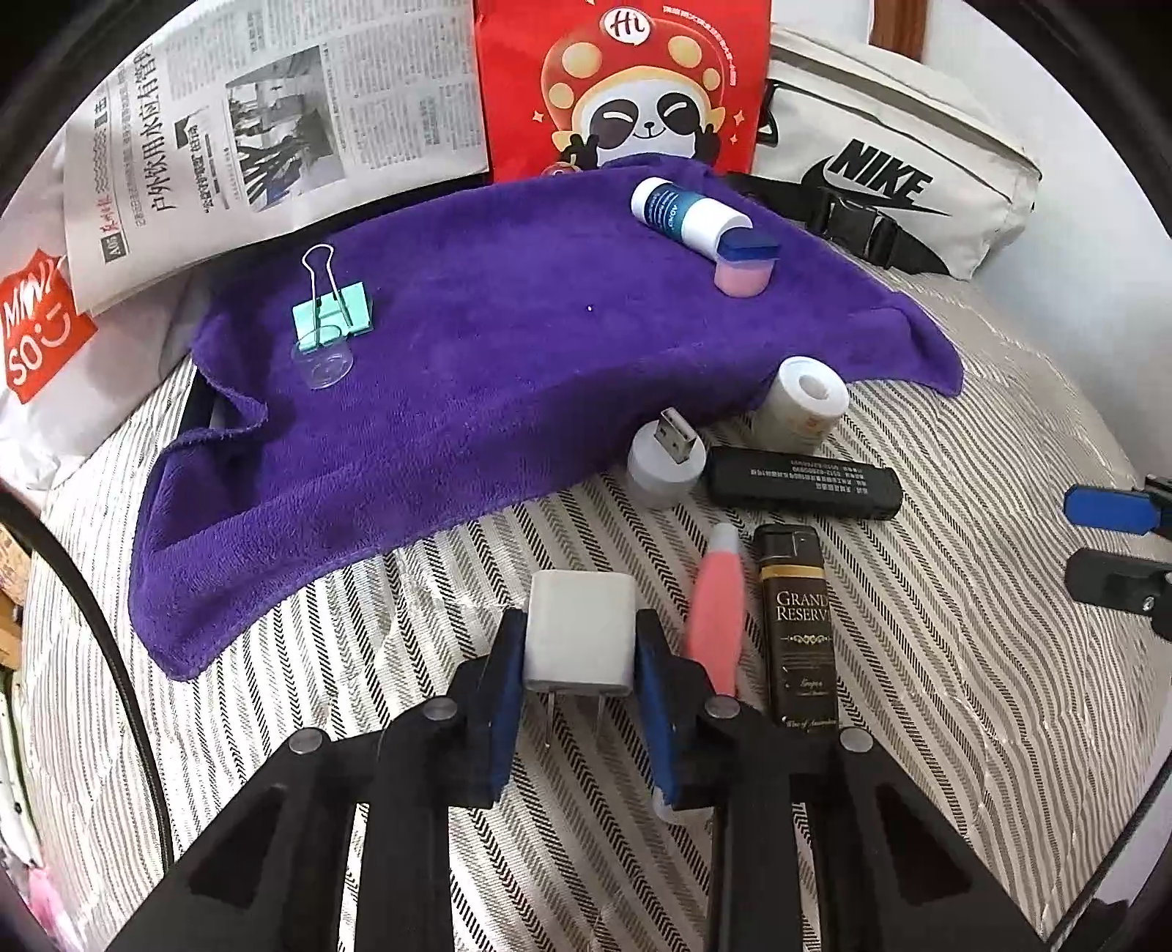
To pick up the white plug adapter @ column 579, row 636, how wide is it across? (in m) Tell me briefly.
Looks like 0.025 meters.
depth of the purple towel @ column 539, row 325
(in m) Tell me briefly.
Roughly 0.194 meters.
